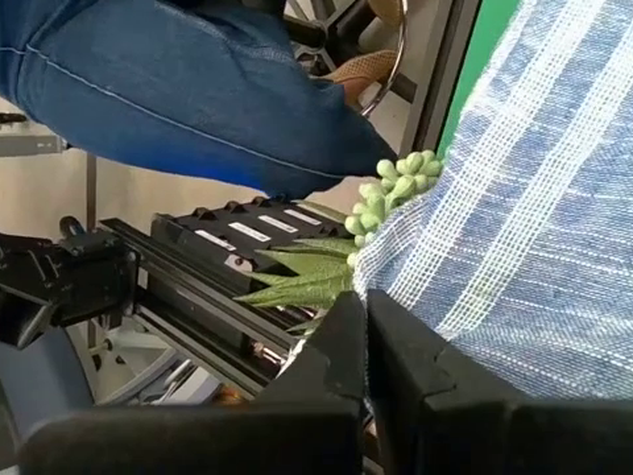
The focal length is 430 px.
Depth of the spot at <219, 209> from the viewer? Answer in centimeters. 43.4
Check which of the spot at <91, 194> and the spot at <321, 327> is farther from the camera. spot at <91, 194>
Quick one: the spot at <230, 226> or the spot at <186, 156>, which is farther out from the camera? spot at <186, 156>
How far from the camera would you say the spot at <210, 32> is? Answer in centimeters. 46.8
